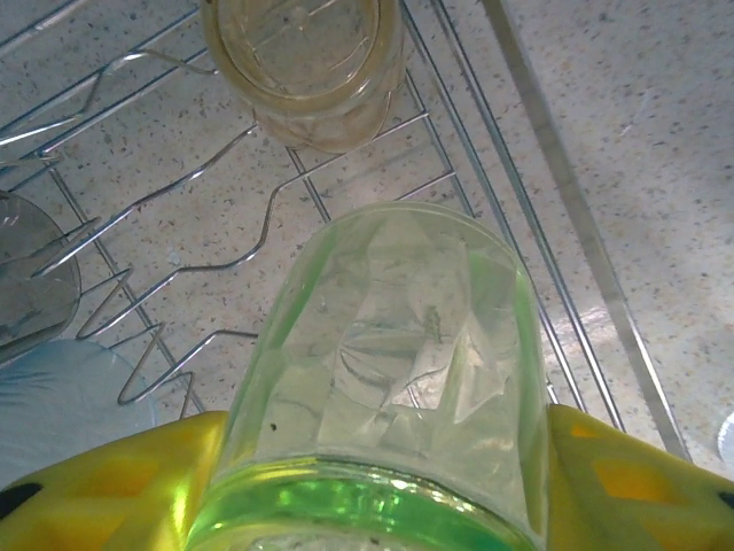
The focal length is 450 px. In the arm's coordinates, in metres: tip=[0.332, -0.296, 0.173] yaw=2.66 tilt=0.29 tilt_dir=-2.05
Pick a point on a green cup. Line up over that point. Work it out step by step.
Green cup: pixel (390, 379)
Spot straight below the gripper: (375, 284)
Gap right in the picture ≈ 0.003 m
Gap up in the picture ≈ 0.020 m (as if seen from straight overhead; perspective puts the point's pixel below the landing spot)
Picture right, in the arm's axes = (cos(yaw), sin(yaw)) = (cos(2.66), sin(2.66)) = (-0.886, 0.463)
Picture up, in the arm's axes = (-sin(yaw), cos(yaw)) = (-0.463, -0.886)
Move = gap right × picture right + gap up × picture up = 0.003 × (-0.886, 0.463) + 0.020 × (-0.463, -0.886) = (-0.012, -0.016) m
Target = tip + move = (0.332, -0.296) + (-0.012, -0.016) = (0.320, -0.312) m
Distance to move = √((-0.012)² + (-0.016)²) = 0.02000 m
Lined up already (within 0.02 m)? 0.02000 ≥ 0.02, so no
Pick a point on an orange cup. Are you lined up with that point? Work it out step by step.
Orange cup: pixel (304, 69)
Spot straight below the gripper: (375, 284)
Gap right in the picture ≈ -0.021 m
Gap up in the picture ≈ 0.085 m
Picture right, in the arm's axes = (cos(yaw), sin(yaw)) = (cos(2.66), sin(2.66)) = (-0.886, 0.463)
Picture up, in the arm's axes = (-sin(yaw), cos(yaw)) = (-0.463, -0.886)
Move = gap right × picture right + gap up × picture up = -0.021 × (-0.886, 0.463) + 0.085 × (-0.463, -0.886) = (-0.021, -0.085) m
Target = tip + move = (0.332, -0.296) + (-0.021, -0.085) = (0.311, -0.381) m
Distance to move = √((-0.021)² + (-0.085)²) = 0.088 m
Lined up (within 0.02 m)? 0.088 ≥ 0.02, so no
